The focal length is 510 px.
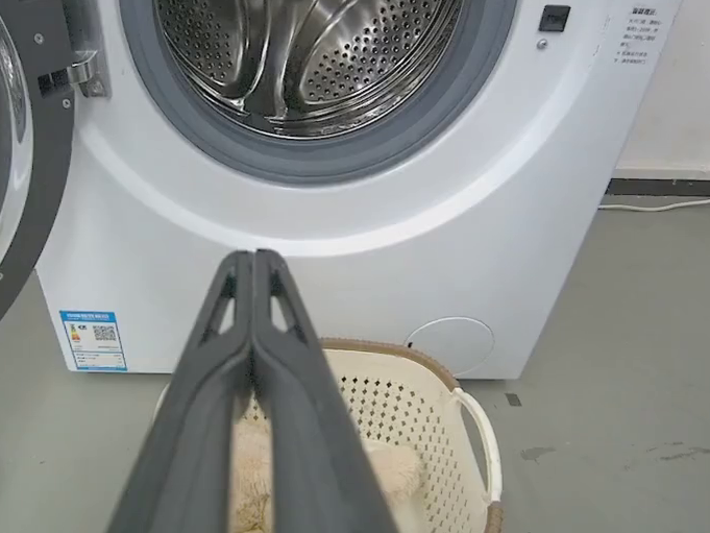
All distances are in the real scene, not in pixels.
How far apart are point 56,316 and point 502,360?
56.7cm

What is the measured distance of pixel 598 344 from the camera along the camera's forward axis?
85.7 cm

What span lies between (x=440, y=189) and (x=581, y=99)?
0.15m

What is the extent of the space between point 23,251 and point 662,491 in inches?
29.49

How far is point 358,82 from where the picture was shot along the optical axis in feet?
2.54

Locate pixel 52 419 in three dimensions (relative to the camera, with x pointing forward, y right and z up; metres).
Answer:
(0.611, -0.387, -0.201)

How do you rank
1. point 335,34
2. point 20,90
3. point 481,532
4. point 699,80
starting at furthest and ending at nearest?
1. point 699,80
2. point 335,34
3. point 481,532
4. point 20,90

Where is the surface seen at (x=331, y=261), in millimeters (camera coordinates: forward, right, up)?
(567, -28, 5)

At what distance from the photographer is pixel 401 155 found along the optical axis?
1.717 ft

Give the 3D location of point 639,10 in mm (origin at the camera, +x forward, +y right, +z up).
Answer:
(444, 234, 212)

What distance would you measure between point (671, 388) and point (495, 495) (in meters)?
0.48

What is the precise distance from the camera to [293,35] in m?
0.78

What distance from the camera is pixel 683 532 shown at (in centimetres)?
63.2

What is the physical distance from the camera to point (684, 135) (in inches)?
45.61

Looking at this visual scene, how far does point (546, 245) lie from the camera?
1.941 ft

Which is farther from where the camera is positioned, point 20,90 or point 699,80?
point 699,80

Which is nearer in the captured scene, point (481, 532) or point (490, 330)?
point (481, 532)

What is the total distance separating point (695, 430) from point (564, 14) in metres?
0.59

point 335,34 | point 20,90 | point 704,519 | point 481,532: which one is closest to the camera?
point 20,90

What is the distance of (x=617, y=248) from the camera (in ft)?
3.52

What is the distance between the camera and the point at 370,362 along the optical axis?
1.941ft

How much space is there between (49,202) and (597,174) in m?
0.52

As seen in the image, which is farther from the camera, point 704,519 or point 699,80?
point 699,80
